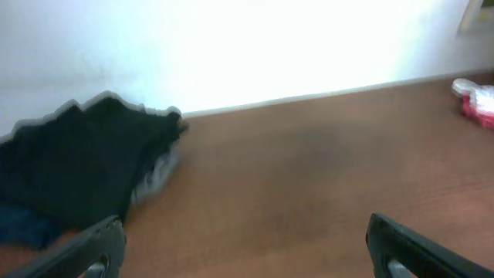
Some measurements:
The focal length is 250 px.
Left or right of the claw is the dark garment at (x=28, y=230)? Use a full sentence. To reach the dark garment at (x=28, y=230), the hand has to go left.
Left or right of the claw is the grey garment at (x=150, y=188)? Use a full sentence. To reach the grey garment at (x=150, y=188), the hand has to go left.
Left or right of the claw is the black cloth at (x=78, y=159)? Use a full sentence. To reach the black cloth at (x=78, y=159), the hand has to go left.
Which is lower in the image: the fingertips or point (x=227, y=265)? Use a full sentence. In the image, point (x=227, y=265) appears lower than the fingertips.
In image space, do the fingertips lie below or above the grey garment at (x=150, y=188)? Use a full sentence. In the photo, the fingertips are below the grey garment at (x=150, y=188).
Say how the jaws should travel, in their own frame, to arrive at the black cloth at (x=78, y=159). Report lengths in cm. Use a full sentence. Measured from the fingertips in the gripper's frame, the black cloth at (x=78, y=159) lies 25.7 cm left, 12.1 cm down and 25.4 cm forward.
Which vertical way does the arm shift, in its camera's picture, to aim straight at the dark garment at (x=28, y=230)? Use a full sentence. In the camera picture, the vertical way to aim at the dark garment at (x=28, y=230) is down.
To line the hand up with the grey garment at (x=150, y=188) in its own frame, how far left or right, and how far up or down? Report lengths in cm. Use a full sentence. To center the grey garment at (x=150, y=188) on the tool axis, the gripper moves 15.8 cm left and 17.7 cm down.
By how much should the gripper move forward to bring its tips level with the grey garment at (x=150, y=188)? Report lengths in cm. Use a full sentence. The forward offset of the grey garment at (x=150, y=188) from the gripper's fingertips along the tool axis is 25.9 cm.
